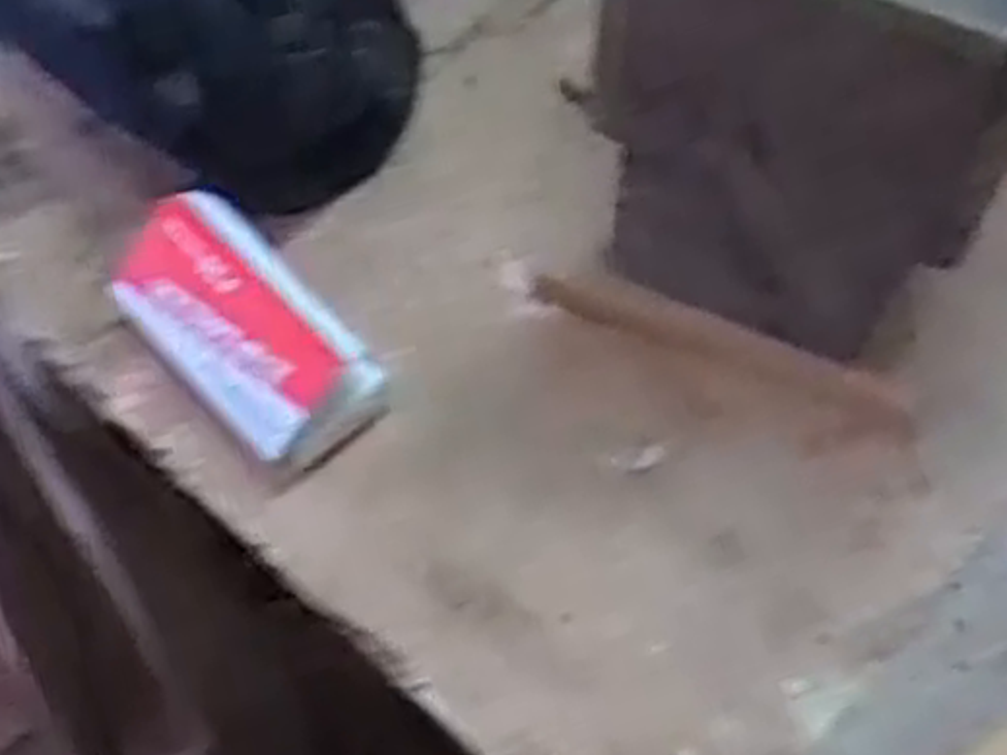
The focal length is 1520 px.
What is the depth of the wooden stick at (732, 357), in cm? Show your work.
Endpoints: (510, 270), (909, 413)
Real span ≈ 21.3 cm
Span in pixels = √((909 - 510)² + (413 - 270)²) = 424 px
Depth = focal length · real span / span in pixels = 1520 · 21.3 / 424 = 76.4 cm
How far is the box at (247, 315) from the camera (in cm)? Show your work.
Endpoints: (144, 222), (349, 440)
Real span ≈ 14.8 cm
Span in pixels = √((349 - 144)² + (440 - 222)²) = 299 px
Depth = focal length · real span / span in pixels = 1520 · 14.8 / 299 = 75.2 cm
